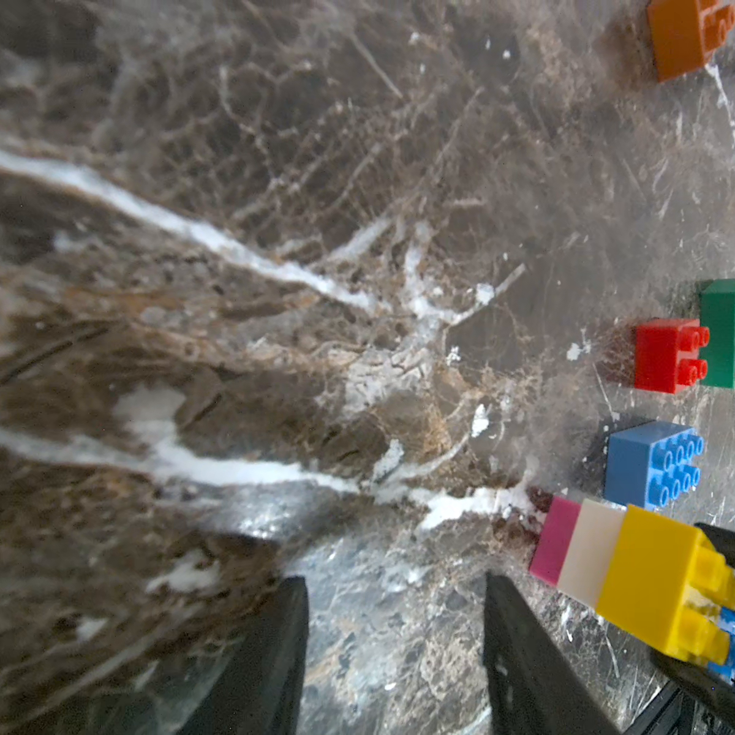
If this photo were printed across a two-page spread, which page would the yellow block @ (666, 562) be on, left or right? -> Right
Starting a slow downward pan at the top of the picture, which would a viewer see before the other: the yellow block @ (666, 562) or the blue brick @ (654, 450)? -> The blue brick
